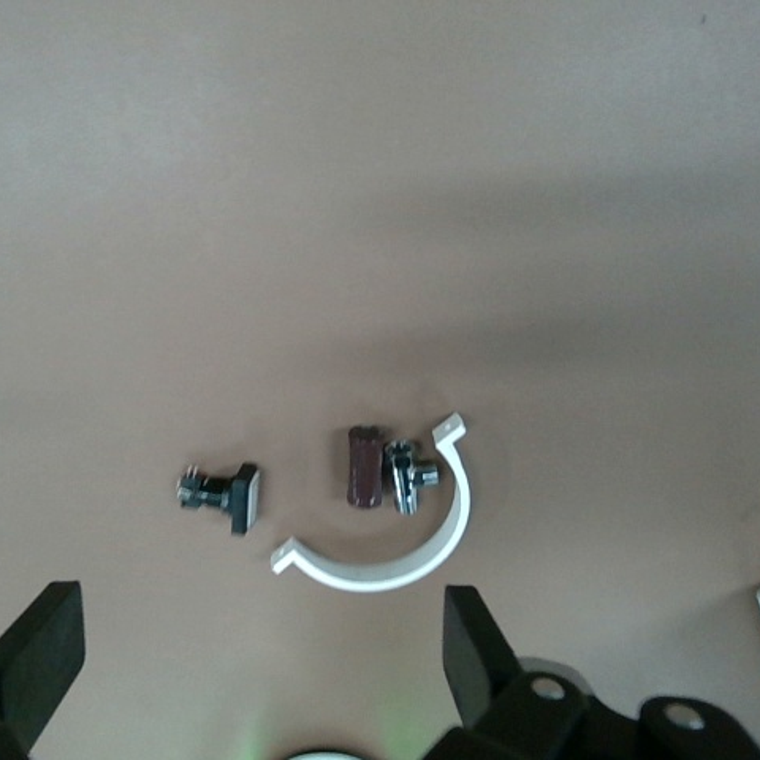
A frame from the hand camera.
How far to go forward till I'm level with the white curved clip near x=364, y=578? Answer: Depth-wise, along the approach, the white curved clip near x=364, y=578 lies in front of the fingers by 35.0 cm.
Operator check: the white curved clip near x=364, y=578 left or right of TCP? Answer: To center on the white curved clip near x=364, y=578, the arm must translate right.
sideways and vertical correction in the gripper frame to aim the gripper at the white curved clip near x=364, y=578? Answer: The alignment correction needed for the white curved clip near x=364, y=578 in the gripper's frame is 6.4 cm to the right and 13.3 cm down.
